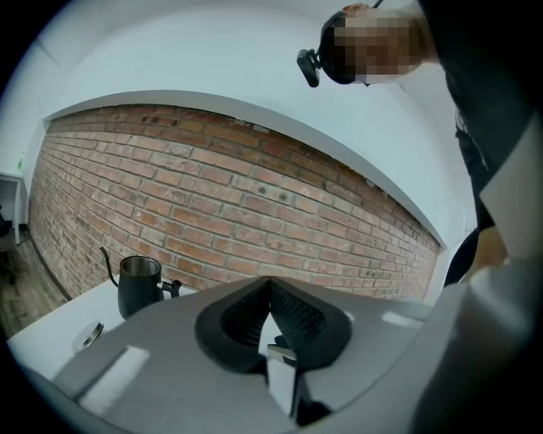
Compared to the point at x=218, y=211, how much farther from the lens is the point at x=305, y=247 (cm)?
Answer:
By about 6.6 cm.
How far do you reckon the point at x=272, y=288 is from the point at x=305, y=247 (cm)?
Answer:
About 43.0 cm.
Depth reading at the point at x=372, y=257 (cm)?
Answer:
Close to 58.9 cm.
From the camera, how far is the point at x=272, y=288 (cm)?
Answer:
Its depth is about 9.8 cm.
